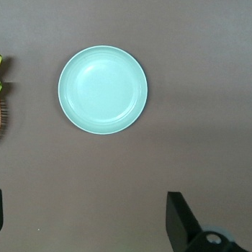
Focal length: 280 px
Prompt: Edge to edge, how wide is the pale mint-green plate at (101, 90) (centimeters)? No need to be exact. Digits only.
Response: 20

